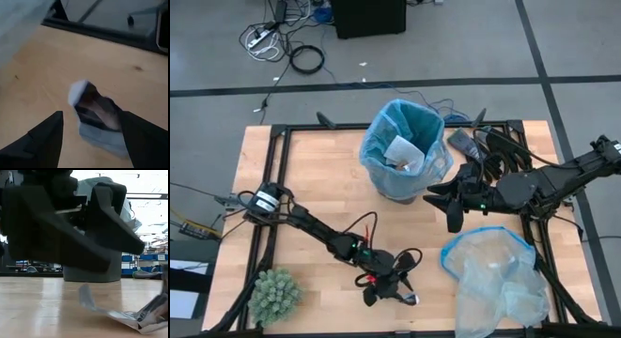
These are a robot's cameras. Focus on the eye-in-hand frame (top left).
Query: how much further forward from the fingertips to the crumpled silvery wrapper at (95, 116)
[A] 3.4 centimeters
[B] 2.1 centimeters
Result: A
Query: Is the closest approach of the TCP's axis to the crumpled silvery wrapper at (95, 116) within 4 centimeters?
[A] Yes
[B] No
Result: A
